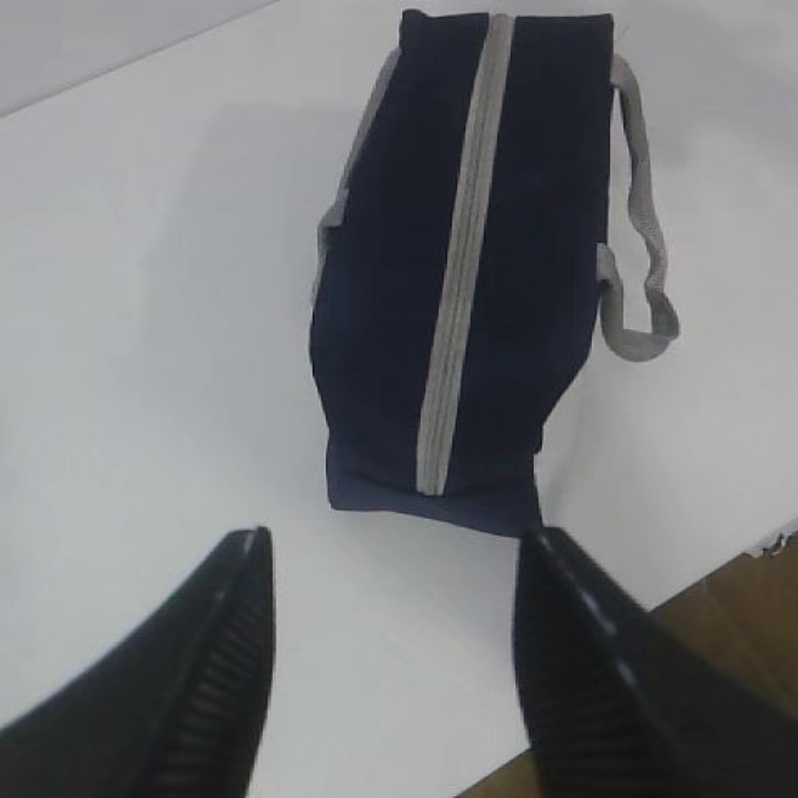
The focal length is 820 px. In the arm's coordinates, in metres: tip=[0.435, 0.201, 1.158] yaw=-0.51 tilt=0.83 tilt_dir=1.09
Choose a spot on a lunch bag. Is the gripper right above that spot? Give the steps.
Lunch bag: pixel (472, 250)
Going straight down, the gripper lands at: (406, 731)
Offset right in the picture ≈ 0.031 m
Offset up in the picture ≈ 0.179 m
Picture right, in the arm's axes = (cos(yaw), sin(yaw)) = (cos(-0.51), sin(-0.51)) = (0.873, -0.488)
Picture up, in the arm's axes = (-sin(yaw), cos(yaw)) = (0.488, 0.873)
Move = offset right × picture right + offset up × picture up = 0.031 × (0.873, -0.488) + 0.179 × (0.488, 0.873) = (0.114, 0.141) m
New position = tip + move = (0.435, 0.201) + (0.114, 0.141) = (0.549, 0.342) m
Length of the move = √(0.114² + 0.141²) = 0.181 m
Lined up (within 0.02 m)? 0.181 ≥ 0.02, so no
